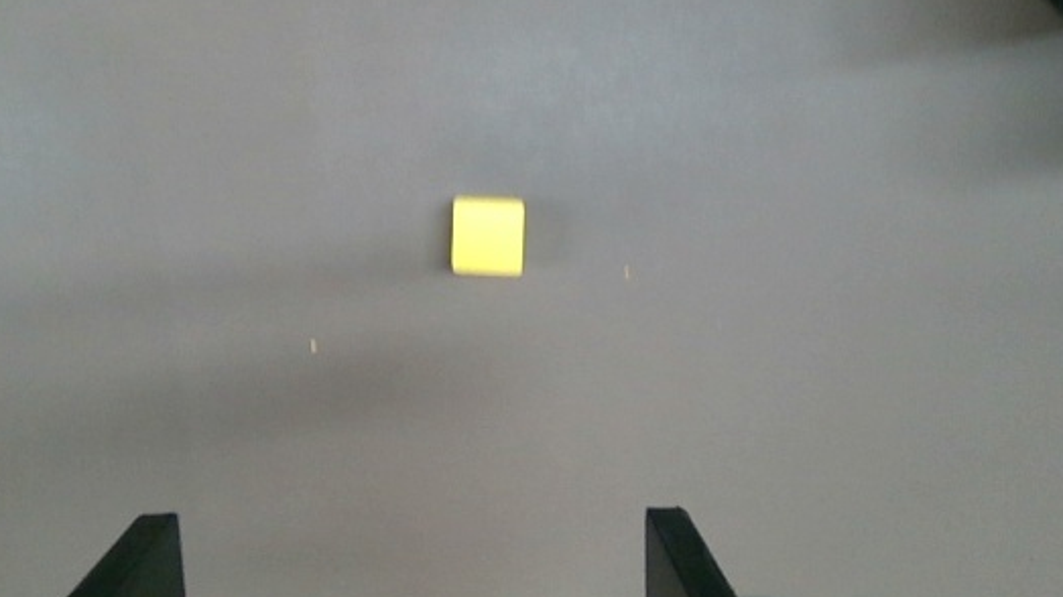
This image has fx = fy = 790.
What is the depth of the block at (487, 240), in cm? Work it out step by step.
Actual span: about 5.7 cm
Edges: (486, 276), (490, 197)
Span in the image = sqrt((490 - 486)^2 + (276 - 197)^2) = 79 px
Depth = focal length * actual span / span in the image = 790 * 5.7 / 79 = 57.0 cm
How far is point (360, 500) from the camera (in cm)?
61.5
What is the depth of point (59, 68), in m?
0.586
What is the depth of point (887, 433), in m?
0.603
